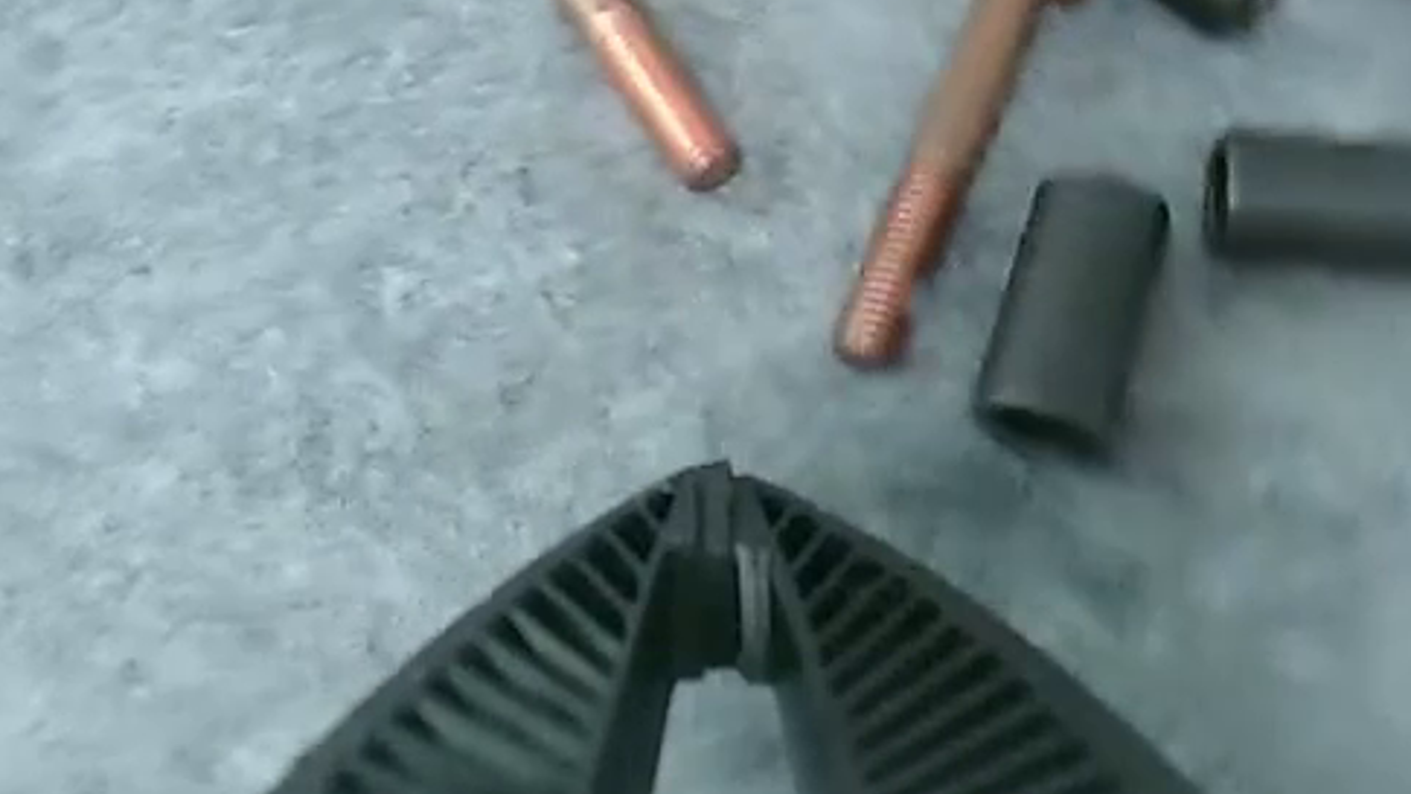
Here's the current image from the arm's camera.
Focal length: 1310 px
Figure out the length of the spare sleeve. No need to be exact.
4 cm

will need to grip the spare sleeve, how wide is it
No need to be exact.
2 cm

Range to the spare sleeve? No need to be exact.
16 cm

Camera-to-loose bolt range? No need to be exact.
18 cm

